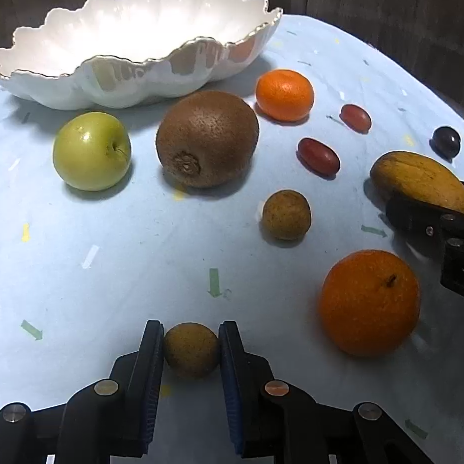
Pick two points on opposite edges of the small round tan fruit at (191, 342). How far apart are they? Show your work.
True size ≈ 2.1 cm
Opposite edges: (191, 322), (191, 378)
Size in the image = 378 − 322 = 56 px
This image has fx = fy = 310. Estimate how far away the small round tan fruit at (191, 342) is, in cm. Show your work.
Distance = focal length × true size / size in the image = 310 × 2.1 / 56 = 11.6 cm
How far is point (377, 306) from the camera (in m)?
0.099
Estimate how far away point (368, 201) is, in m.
0.166
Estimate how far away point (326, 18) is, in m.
0.379
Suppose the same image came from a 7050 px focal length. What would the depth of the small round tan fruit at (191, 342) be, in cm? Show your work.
Distance = focal length × true size / size in the image = 7050 × 2.1 / 56 = 264.4 cm
